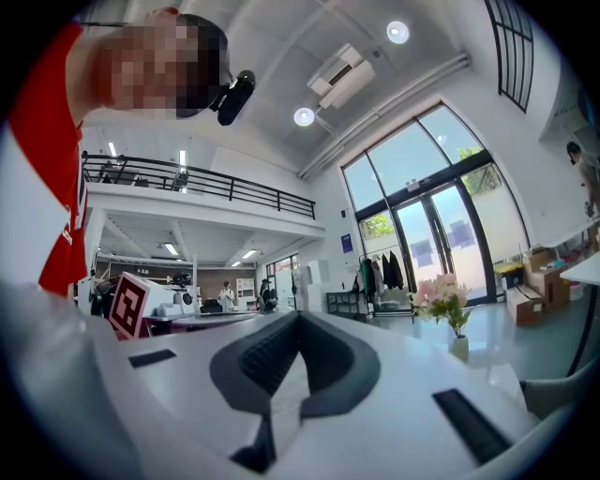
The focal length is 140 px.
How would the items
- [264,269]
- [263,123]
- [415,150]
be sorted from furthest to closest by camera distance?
[264,269] > [263,123] > [415,150]

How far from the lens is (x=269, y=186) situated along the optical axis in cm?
388.4

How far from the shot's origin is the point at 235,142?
363.6 centimetres

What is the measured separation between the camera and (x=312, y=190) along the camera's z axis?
4.852 metres

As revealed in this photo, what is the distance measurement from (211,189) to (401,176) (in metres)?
4.560

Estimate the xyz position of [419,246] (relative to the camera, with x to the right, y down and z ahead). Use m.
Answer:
(2.474, 0.110, 2.472)

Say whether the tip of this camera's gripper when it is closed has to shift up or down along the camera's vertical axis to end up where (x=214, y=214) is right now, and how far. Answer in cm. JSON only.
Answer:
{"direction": "up", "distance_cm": 58.6}

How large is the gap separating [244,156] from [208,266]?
5.254 m

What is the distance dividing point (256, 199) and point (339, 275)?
296.1cm

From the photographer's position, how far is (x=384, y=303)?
9.712 feet

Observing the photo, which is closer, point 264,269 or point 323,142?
point 323,142

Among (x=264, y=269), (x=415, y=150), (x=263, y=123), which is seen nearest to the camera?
(x=415, y=150)

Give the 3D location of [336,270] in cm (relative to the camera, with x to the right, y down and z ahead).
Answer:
(93.2, 80.5, 373.2)

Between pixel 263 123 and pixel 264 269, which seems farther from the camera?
pixel 264 269

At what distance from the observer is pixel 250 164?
12.529 ft

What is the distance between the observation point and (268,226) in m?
3.191

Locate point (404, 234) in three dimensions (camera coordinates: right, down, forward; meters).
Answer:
(2.273, -0.133, 2.730)

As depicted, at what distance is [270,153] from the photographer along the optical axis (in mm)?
4252

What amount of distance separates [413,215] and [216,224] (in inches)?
166.04

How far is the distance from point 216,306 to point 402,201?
483.0cm

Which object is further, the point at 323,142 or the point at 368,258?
the point at 323,142

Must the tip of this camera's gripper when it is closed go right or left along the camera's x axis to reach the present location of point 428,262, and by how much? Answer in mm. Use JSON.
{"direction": "right", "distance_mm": 2599}

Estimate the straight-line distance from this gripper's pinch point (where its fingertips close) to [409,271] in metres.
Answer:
3.405

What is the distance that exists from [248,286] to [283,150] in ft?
20.772

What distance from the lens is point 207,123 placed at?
3.120m

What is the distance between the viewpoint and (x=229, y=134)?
3.506 meters

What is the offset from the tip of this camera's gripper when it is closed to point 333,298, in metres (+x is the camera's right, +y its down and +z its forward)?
(0.830, 1.456, 3.390)
